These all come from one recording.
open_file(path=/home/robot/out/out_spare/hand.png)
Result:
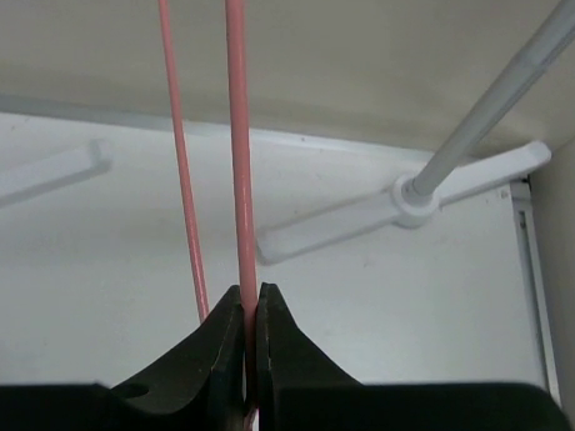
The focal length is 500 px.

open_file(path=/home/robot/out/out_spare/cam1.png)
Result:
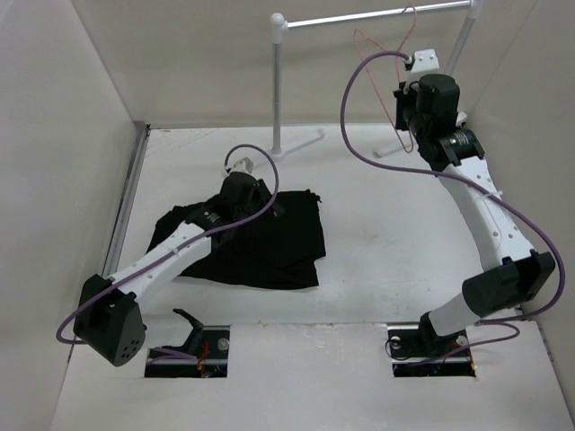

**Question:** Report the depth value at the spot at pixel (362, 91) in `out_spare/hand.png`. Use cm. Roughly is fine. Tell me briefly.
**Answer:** Somewhere near 54 cm.

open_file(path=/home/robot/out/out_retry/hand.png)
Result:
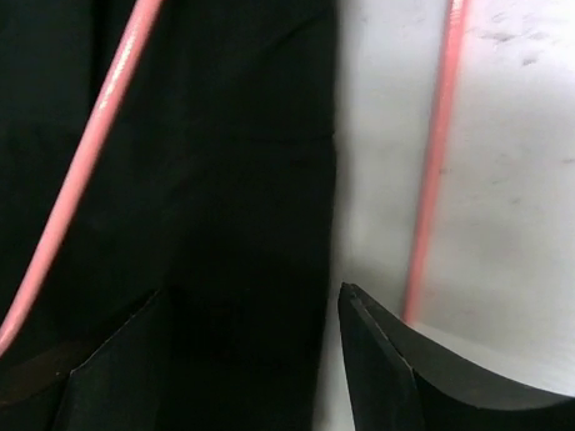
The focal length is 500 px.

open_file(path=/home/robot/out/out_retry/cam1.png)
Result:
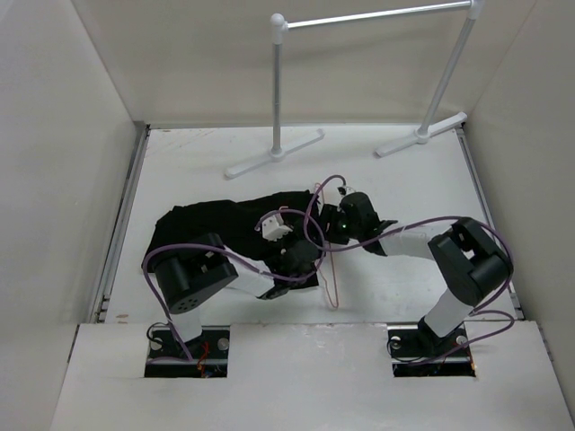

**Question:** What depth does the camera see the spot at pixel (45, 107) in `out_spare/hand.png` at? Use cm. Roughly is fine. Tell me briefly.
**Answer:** Estimated at 56 cm.

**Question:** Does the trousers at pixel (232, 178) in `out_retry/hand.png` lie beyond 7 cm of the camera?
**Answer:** Yes

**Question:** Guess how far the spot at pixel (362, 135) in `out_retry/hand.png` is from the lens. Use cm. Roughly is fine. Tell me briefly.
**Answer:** It's roughly 14 cm from the lens.

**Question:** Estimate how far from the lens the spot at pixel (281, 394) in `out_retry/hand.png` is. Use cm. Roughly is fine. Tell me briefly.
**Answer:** Estimated at 15 cm.

